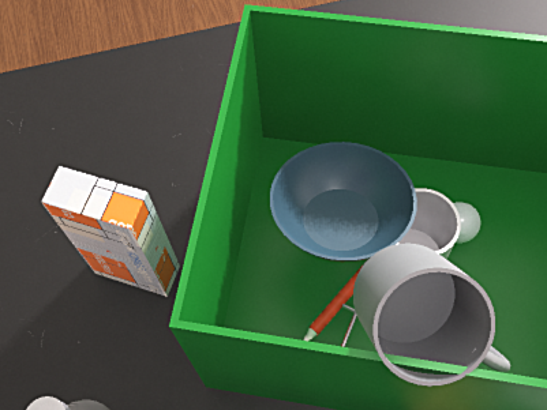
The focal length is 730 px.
The distance from the camera to the marker at (332, 308) is 745 mm.
Checking the box at (113, 229) against the spot at pixel (484, 326), the farther from the camera turns out to be the box at (113, 229).
The camera sees the spot at pixel (392, 267) at a depth of 530 mm.
The spot at pixel (102, 230) sits 642 mm from the camera.
The spot at pixel (302, 263) appears at a camera distance of 781 mm.
